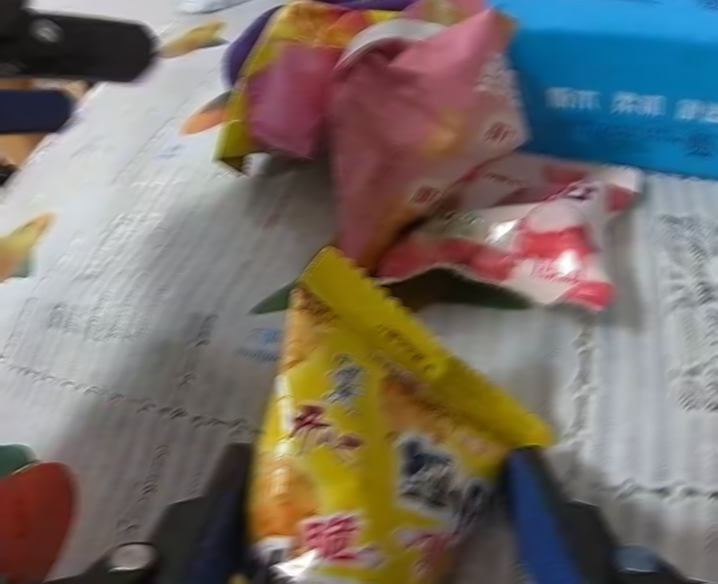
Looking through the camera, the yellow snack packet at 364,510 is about 8.8 cm away.
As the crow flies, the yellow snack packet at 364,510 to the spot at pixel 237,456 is 3.2 cm.
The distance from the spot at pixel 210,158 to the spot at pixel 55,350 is 12.3 cm.
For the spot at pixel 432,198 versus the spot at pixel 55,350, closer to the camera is the spot at pixel 432,198.
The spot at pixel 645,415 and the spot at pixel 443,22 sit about 12.3 cm from each other.
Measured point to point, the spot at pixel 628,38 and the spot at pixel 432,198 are 8.5 cm apart.
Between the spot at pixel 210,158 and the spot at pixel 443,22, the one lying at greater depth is the spot at pixel 210,158.
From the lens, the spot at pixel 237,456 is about 10.5 cm away.
